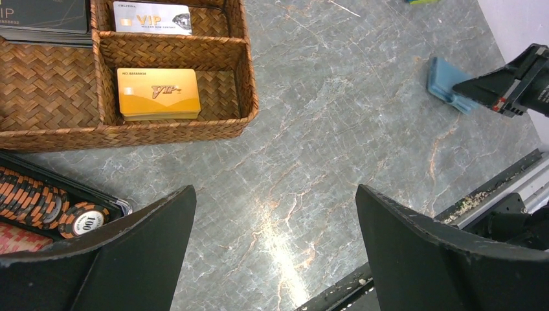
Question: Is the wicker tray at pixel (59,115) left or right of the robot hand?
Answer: left

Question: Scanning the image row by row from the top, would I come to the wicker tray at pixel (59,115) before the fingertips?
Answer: Yes

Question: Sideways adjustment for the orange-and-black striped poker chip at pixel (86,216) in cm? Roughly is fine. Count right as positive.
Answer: -19

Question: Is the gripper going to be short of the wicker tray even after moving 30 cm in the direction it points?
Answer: No

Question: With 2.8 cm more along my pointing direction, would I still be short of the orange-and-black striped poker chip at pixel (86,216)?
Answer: Yes

